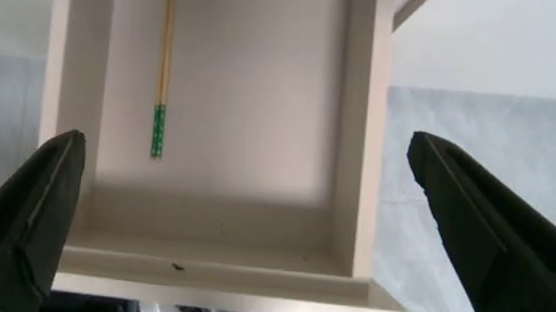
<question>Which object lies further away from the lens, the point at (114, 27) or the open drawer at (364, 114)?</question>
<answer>point at (114, 27)</answer>
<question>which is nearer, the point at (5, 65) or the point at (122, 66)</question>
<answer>point at (122, 66)</answer>
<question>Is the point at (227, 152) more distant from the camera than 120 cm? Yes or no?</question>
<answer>No.</answer>
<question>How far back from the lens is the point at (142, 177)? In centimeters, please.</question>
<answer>58.0</answer>
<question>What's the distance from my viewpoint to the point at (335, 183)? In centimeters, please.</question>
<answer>58.0</answer>
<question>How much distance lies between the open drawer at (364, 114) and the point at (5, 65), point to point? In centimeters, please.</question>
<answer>82.6</answer>
